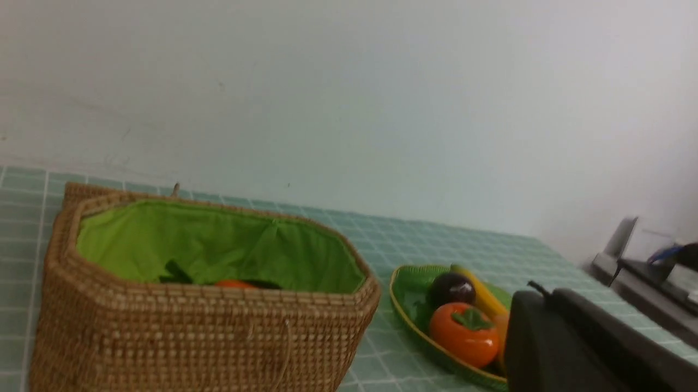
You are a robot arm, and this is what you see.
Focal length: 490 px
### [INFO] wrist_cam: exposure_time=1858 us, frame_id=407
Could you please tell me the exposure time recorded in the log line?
1858 us

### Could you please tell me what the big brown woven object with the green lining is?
A wicker basket

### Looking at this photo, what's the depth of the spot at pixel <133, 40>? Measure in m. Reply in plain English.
The distance between the lens and the spot at pixel <133, 40> is 0.643 m.

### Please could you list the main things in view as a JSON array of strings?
["woven basket with green lining", "green dish", "red-orange tomato-like item", "dark round item", "yellow-orange elongated item", "table", "wall", "dark gripper part"]

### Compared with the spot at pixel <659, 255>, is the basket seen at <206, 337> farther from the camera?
No

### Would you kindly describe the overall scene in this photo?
A table with a pale striped covering stands in front of a plain, light-coloured wall. On it are a lined woven container and a green dish of what look like toy or real fruits and vegetables. A dark, blurry shape, probably part of the gripper, reaches in from the lower right.

